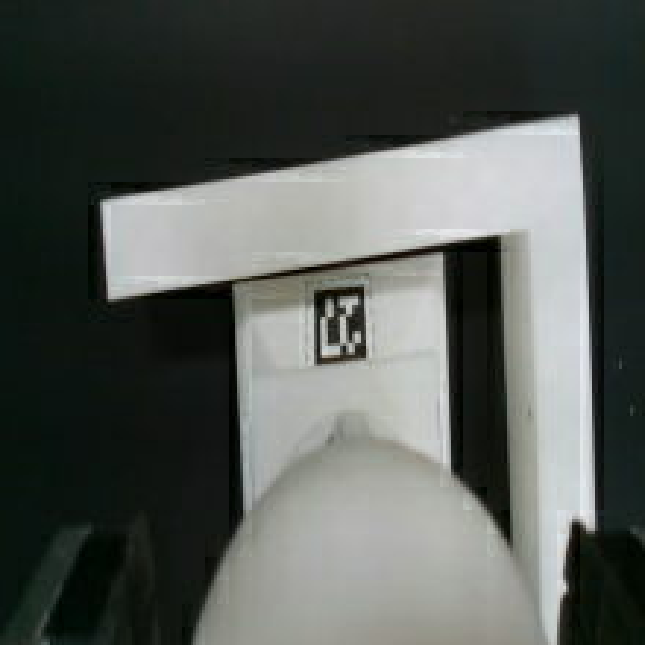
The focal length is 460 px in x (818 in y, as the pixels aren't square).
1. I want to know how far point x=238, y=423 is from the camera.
19.7 cm
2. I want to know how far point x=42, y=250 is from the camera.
19.7 cm
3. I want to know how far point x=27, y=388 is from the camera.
19.9 cm
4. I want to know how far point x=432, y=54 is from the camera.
18.7 cm
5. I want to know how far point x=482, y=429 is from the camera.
19.3 cm
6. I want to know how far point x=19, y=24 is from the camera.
19.3 cm
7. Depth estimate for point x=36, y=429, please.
20.0 cm
